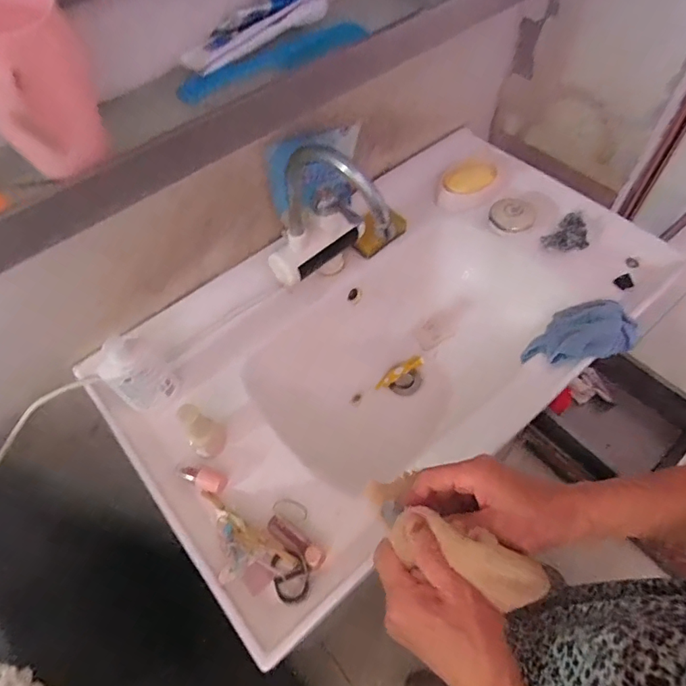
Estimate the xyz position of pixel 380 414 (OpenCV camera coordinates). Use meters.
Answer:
(0.061, 0.118, 0.760)

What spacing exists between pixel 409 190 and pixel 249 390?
0.542m

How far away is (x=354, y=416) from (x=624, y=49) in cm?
69.3

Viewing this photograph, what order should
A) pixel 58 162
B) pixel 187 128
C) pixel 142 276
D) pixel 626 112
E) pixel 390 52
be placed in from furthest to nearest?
pixel 626 112, pixel 142 276, pixel 390 52, pixel 187 128, pixel 58 162

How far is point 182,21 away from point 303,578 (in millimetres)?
589

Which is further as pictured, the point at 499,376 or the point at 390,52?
the point at 499,376

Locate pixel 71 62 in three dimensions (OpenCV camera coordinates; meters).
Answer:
(-0.204, -0.211, 0.360)

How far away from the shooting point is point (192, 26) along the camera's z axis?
484mm

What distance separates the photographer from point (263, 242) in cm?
72.6

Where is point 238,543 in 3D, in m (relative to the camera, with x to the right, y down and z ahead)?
(-0.113, 0.218, 0.500)

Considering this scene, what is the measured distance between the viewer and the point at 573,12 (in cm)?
70.5

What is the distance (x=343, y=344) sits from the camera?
0.788 metres

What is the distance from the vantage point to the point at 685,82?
675 millimetres

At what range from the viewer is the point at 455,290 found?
2.658 feet

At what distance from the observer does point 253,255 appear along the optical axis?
0.731 meters

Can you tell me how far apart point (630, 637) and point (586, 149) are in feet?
2.441

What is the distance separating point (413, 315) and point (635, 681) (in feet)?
1.880

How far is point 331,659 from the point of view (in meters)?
1.130

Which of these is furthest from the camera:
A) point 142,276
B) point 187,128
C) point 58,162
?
point 142,276

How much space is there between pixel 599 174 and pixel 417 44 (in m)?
0.468

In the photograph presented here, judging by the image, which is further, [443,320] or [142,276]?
[443,320]

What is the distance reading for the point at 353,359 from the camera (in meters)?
0.786

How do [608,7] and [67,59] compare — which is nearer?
[67,59]
